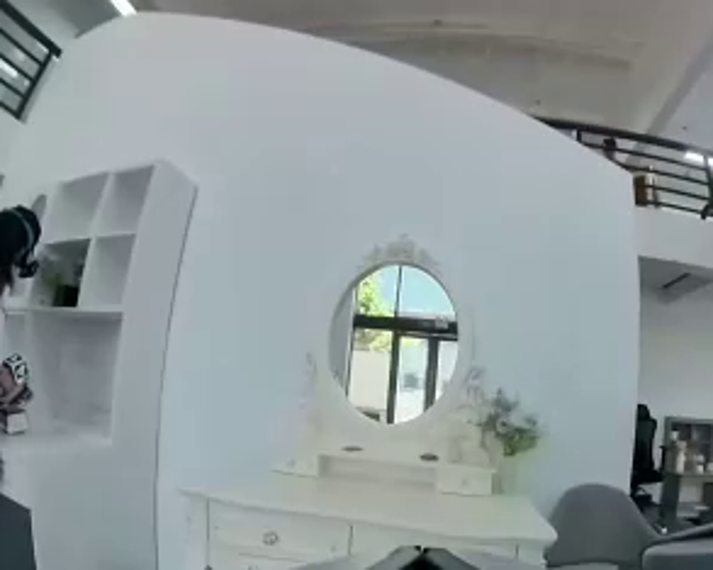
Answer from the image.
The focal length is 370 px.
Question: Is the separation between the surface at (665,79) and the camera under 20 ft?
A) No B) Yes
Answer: B

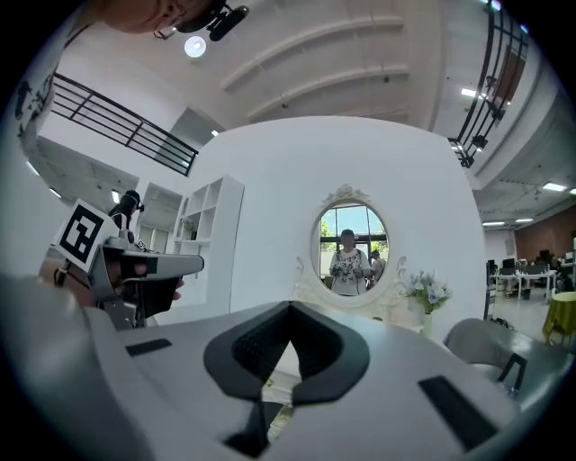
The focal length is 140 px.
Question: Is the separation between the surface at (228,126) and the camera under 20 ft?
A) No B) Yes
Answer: B

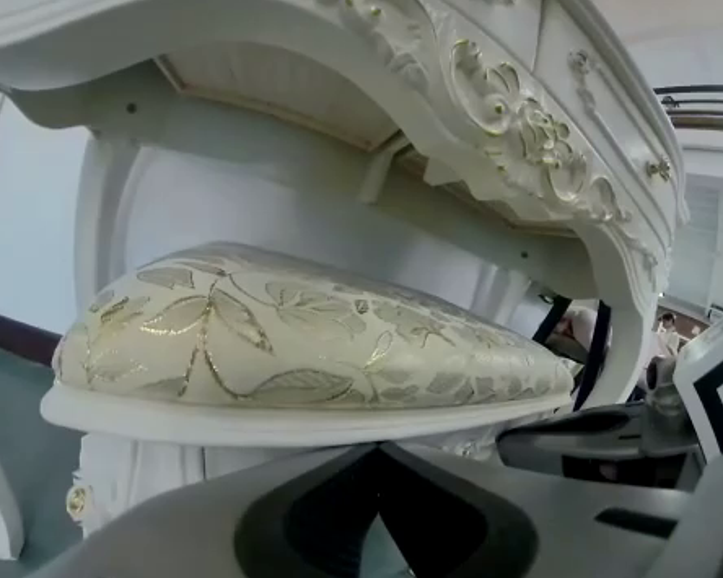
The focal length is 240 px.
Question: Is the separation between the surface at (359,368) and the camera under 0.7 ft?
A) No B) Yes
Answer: B

